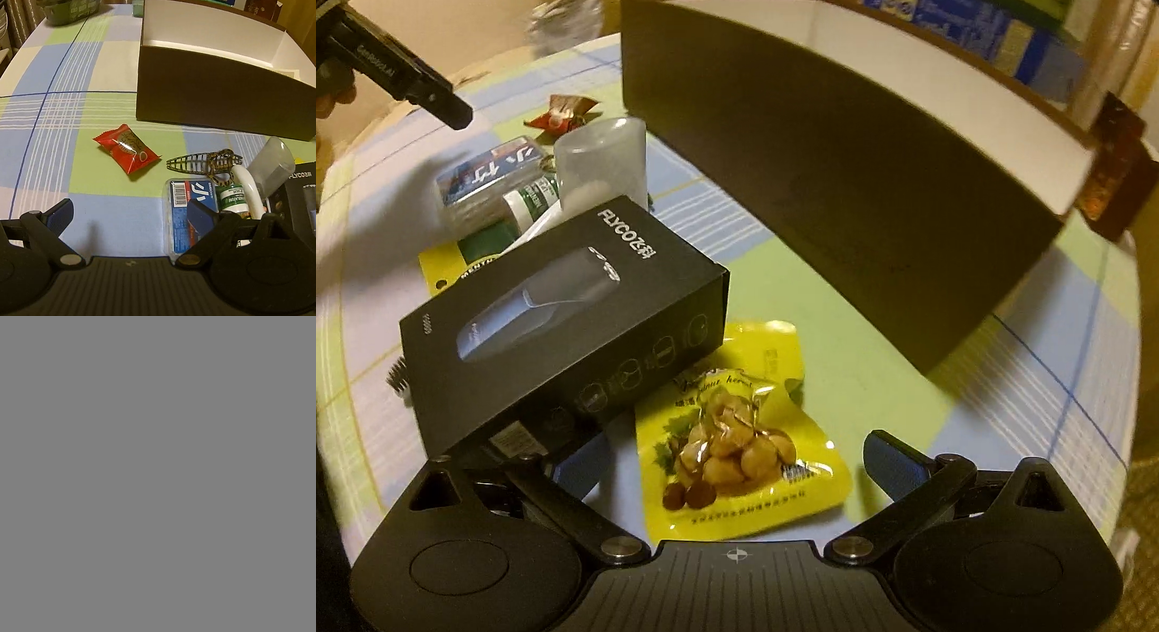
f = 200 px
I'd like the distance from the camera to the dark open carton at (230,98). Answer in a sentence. Its depth is about 0.244 m.
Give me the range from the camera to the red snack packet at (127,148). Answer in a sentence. The red snack packet at (127,148) sits about 0.232 m away.
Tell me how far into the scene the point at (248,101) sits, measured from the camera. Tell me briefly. About 0.245 m.
